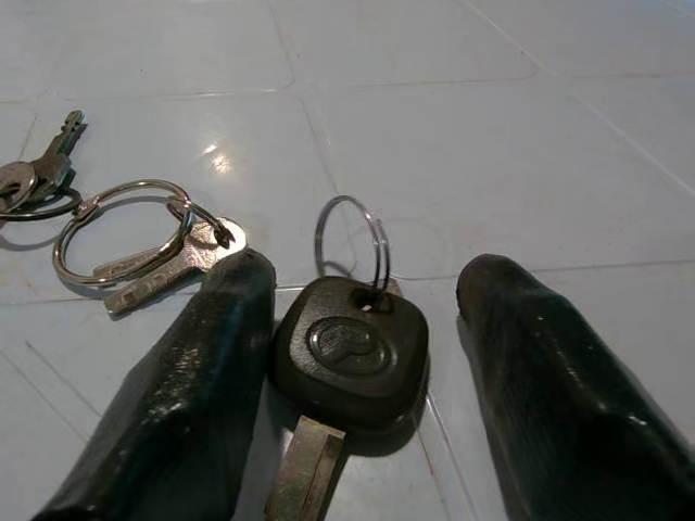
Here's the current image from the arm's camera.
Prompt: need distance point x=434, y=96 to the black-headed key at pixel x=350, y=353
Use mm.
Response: 148 mm

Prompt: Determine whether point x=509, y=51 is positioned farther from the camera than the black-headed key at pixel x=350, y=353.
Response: Yes

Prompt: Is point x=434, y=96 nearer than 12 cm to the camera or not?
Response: No

